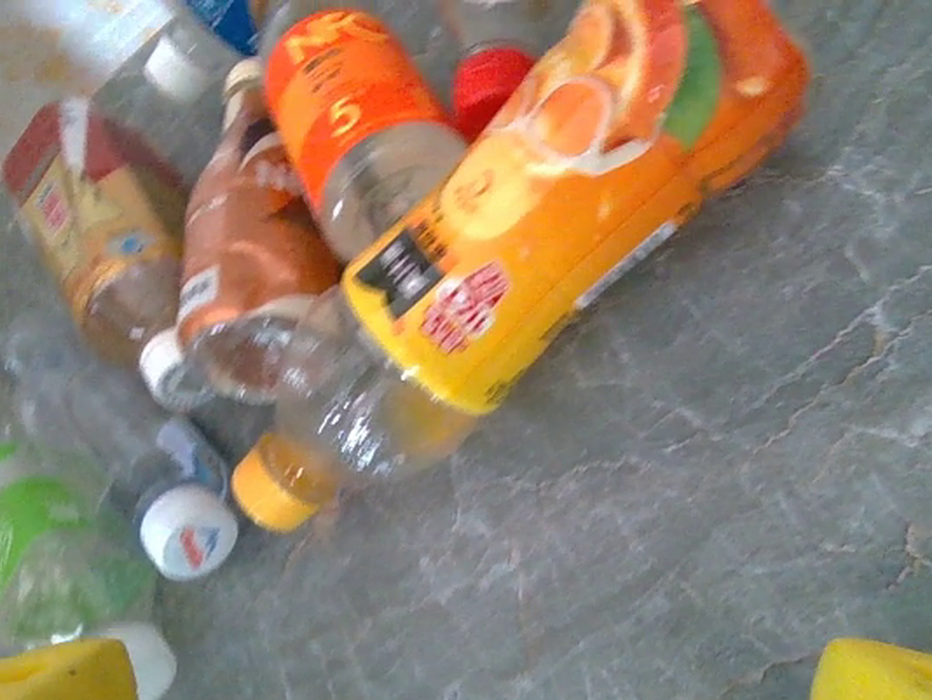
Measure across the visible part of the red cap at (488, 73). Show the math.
Actual size ≈ 2.6 cm
Edges: (455, 117), (509, 48)
Size in pixels = √((509 - 455)² + (117 - 48)²) = 88 px
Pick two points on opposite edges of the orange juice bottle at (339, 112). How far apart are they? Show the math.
Actual size ≈ 5.1 cm
Edges: (289, 145), (413, 65)
Size in pixels = √((413 - 289)² + (145 - 65)²) = 148 px
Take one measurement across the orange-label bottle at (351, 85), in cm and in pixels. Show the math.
Actual size ≈ 5.2 cm
Edges: (281, 131), (405, 52)
Size in pixels = √((405 - 281)² + (131 - 52)²) = 147 px
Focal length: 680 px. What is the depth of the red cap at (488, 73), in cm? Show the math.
Depth = focal length · actual size / size in pixels = 680 · 2.6 / 88 = 20.1 cm
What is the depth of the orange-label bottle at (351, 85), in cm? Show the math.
Depth = focal length · actual size / size in pixels = 680 · 5.2 / 147 = 24.1 cm
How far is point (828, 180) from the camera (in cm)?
19.1
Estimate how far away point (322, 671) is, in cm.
24.9
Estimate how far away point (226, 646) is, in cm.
27.8
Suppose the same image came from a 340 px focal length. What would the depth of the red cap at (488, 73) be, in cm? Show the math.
Depth = focal length · actual size / size in pixels = 340 · 2.6 / 88 = 10.0 cm
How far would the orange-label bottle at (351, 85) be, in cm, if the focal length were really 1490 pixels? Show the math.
Depth = focal length · actual size / size in pixels = 1490 · 5.2 / 147 = 52.7 cm
